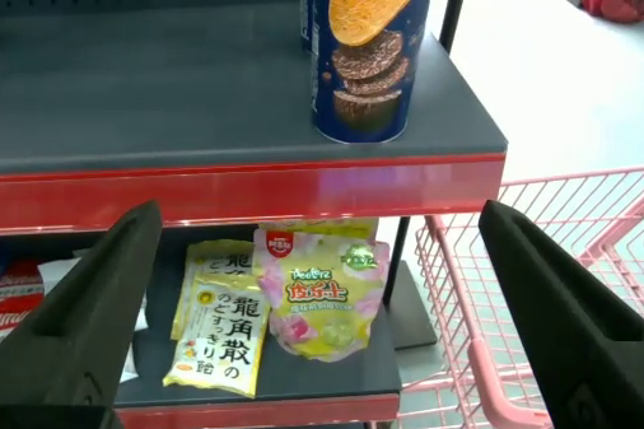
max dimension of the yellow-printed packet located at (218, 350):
17.9 cm.
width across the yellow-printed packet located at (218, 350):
11.9 cm.
